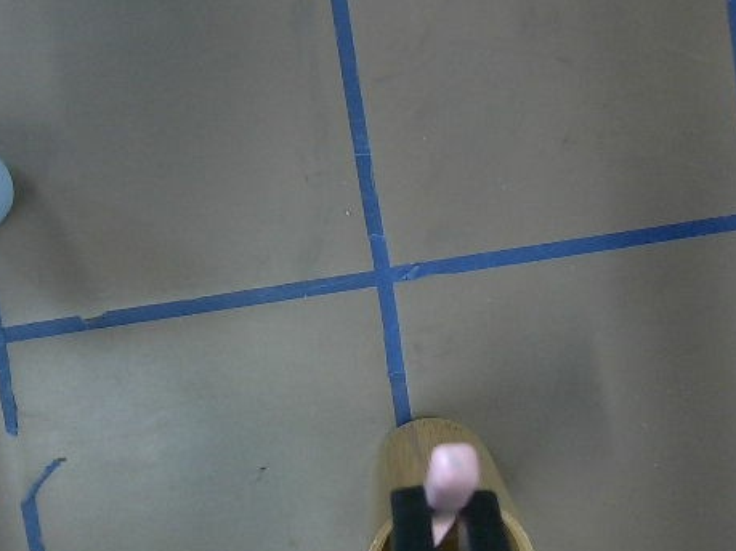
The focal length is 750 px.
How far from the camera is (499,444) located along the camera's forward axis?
1.553 ft

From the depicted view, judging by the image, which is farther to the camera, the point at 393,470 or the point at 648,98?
the point at 648,98

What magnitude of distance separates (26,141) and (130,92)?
71 millimetres

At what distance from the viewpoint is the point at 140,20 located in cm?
45.4

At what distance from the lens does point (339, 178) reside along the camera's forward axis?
0.46 meters

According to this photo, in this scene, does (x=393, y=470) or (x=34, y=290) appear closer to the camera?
(x=393, y=470)

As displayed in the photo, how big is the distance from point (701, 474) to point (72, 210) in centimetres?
43.0

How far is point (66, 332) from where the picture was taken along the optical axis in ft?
1.55

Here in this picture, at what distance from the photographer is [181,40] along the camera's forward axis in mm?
454

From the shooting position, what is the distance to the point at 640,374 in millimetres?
467

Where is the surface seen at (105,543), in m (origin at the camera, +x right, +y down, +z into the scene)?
(-0.169, 0.173, 0.485)

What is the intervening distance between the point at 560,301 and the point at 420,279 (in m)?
0.09

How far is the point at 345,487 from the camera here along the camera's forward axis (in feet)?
1.57

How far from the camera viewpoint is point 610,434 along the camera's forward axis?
1.546 feet

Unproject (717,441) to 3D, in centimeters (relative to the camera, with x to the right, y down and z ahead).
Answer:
(22.3, 10.6, 47.0)

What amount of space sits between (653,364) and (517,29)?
225 millimetres

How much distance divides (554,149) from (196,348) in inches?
10.01

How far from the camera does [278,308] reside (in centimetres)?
46.8

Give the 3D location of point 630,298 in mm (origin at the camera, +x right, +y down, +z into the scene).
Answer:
(164, 15, 463)

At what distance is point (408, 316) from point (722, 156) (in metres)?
0.22
